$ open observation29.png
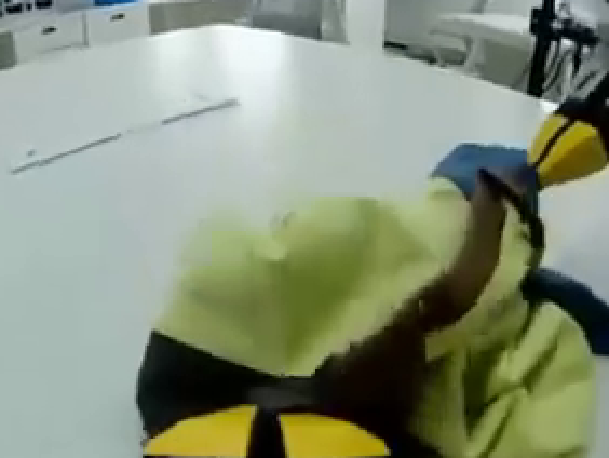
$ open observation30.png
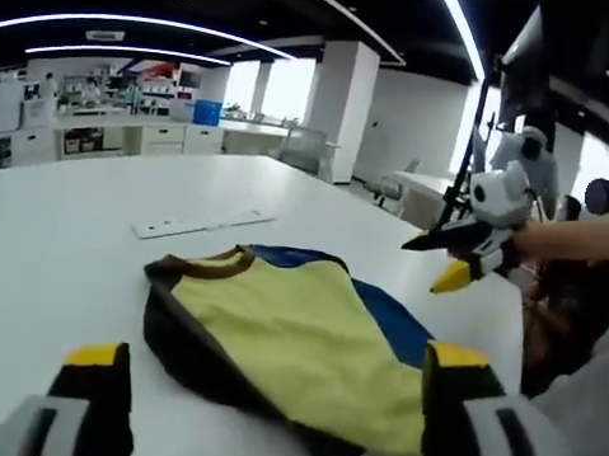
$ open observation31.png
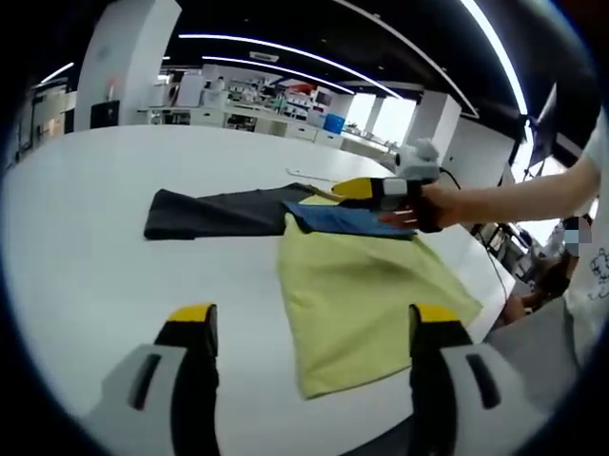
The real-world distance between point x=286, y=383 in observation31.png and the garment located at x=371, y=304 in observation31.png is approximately 5.9in.
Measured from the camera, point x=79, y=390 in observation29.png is 7.6in away.
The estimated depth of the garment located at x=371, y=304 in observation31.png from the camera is 9.5in.
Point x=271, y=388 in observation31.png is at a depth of 4.9in.
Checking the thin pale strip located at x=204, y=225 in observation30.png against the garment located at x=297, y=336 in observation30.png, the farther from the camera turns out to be the thin pale strip.
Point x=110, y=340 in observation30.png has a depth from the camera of 7.7in.
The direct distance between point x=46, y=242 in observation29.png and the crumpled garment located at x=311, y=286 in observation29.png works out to 8.4in.
